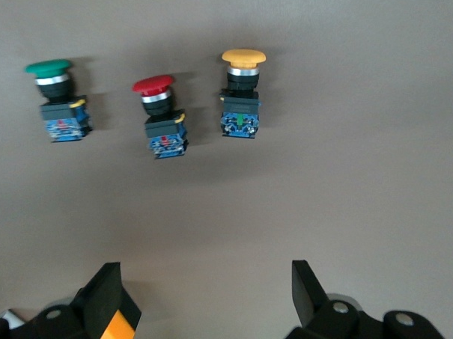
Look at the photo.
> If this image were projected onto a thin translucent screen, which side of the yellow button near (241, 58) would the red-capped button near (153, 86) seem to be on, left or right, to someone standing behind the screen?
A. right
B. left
A
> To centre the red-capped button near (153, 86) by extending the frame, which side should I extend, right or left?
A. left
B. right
A
